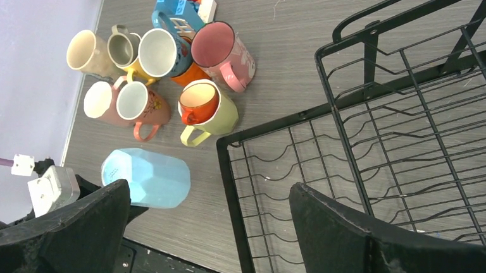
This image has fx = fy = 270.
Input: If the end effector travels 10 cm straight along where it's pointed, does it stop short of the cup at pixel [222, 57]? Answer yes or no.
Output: yes
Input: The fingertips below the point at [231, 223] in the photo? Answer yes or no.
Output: No.
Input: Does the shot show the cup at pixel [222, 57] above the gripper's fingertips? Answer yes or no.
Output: Yes.
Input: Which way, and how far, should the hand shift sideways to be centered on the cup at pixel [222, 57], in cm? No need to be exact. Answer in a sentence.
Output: The TCP must translate sideways to align with the cup at pixel [222, 57], by 2 cm to the right.
